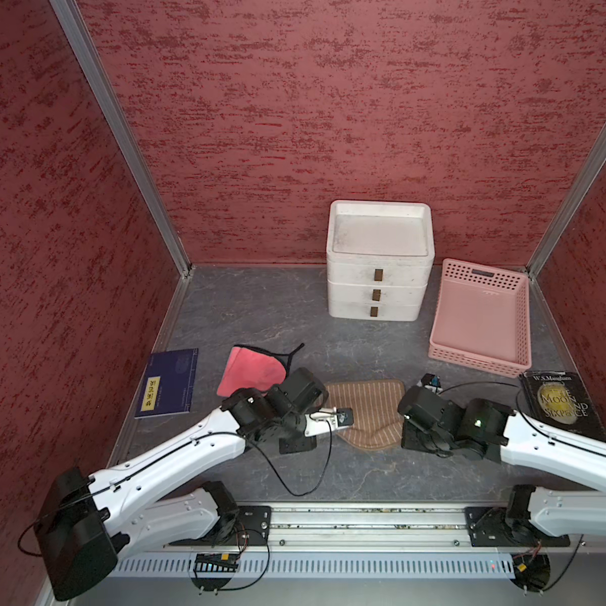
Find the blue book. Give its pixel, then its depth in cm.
(167, 388), 94.3 cm
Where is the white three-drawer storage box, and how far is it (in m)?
(380, 254), 0.915 m
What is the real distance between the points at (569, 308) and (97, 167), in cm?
130.4
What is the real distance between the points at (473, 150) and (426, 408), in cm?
69.9
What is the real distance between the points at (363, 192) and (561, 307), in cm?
70.9
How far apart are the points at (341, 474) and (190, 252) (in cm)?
86.0
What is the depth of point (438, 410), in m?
0.58
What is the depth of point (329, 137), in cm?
91.9
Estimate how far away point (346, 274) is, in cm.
95.8
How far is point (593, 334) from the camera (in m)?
0.98
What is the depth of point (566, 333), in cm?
111.1
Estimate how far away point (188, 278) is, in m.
1.24
